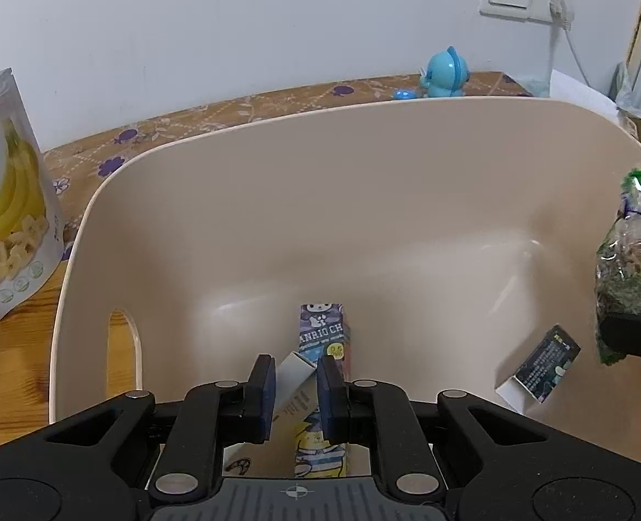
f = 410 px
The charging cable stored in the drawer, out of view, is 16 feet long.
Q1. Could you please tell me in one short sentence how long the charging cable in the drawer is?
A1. The charging cable in the drawer is 16 feet long.

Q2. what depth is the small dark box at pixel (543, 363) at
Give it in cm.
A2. approximately 20 centimetres

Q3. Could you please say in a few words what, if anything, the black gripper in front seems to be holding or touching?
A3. Possibly a small white box

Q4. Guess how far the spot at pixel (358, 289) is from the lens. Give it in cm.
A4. approximately 26 centimetres

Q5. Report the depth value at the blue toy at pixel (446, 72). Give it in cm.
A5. approximately 38 centimetres

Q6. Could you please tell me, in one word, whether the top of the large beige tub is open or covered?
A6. Open

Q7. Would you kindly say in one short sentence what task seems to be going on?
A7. A gripper seems to be picking up small items from a beige tub or placing them into it.

